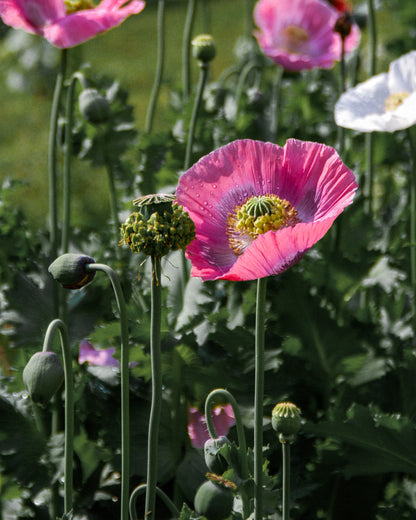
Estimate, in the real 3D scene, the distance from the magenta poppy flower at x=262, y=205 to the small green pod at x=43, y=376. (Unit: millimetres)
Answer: 156 mm
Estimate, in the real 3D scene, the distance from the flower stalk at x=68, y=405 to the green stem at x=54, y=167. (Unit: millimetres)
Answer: 254 mm
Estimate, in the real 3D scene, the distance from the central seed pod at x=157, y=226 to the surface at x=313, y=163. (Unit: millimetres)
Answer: 128 mm
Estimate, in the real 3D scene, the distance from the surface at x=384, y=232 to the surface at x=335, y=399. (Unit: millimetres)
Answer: 236 mm
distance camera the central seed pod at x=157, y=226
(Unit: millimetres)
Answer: 597 mm
